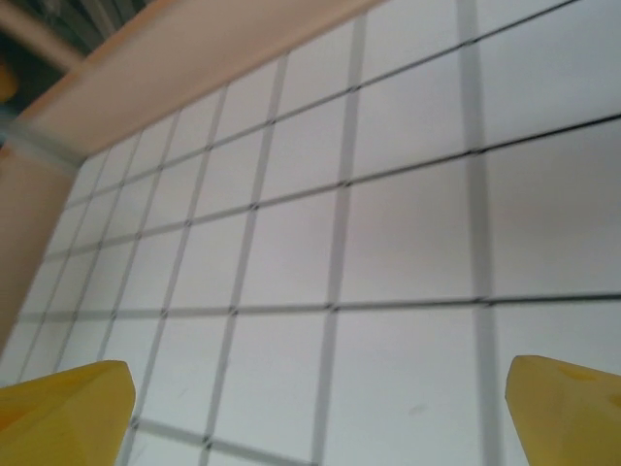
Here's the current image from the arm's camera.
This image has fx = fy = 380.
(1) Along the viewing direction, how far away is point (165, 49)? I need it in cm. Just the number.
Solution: 50.1
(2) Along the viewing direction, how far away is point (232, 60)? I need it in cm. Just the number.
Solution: 49.2
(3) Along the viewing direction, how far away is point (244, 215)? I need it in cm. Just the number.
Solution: 36.6
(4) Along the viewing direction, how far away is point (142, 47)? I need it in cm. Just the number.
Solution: 50.2
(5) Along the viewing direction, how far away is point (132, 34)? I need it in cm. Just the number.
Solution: 48.7
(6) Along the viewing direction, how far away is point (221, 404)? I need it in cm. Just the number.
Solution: 29.2
